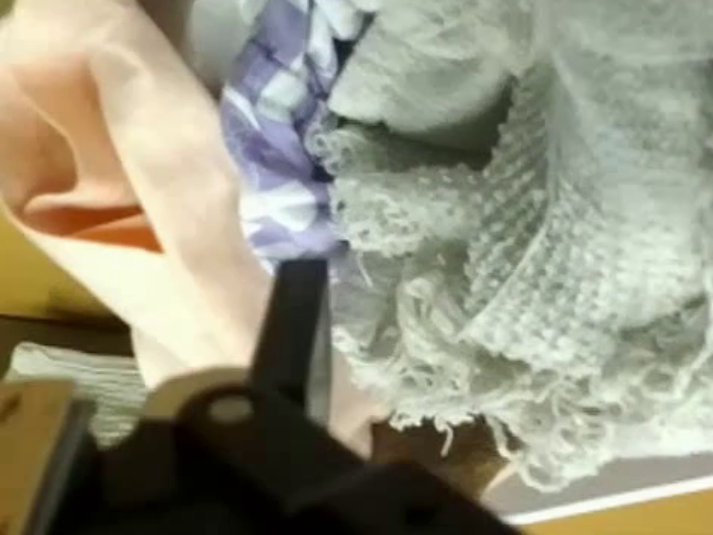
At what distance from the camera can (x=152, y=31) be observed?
25.6cm

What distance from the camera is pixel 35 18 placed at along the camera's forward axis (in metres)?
0.264

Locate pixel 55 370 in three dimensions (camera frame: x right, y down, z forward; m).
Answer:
(-0.174, 0.059, 0.667)

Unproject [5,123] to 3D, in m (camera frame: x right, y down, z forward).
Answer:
(-0.090, -0.037, 0.291)

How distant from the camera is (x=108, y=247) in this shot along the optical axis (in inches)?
11.37

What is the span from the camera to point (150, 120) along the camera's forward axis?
26.4cm

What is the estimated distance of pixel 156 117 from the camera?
264mm

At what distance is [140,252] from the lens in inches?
11.25

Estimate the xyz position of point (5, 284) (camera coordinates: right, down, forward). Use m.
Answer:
(-0.208, 0.009, 0.682)

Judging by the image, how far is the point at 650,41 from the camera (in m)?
0.162

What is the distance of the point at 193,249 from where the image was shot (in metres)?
0.280

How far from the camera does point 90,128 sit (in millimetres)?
275
